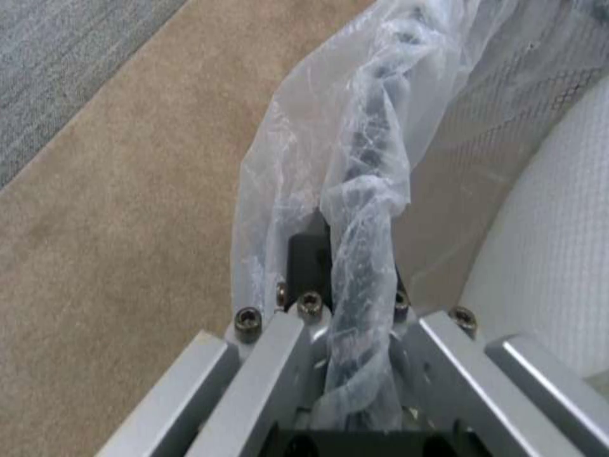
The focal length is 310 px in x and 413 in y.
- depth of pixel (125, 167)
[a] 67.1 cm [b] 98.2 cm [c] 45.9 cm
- [c] 45.9 cm
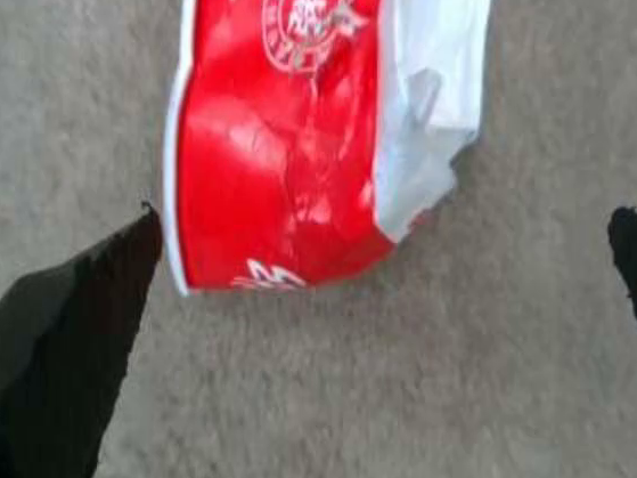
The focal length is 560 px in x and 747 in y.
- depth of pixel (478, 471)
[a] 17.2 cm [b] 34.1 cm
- [a] 17.2 cm
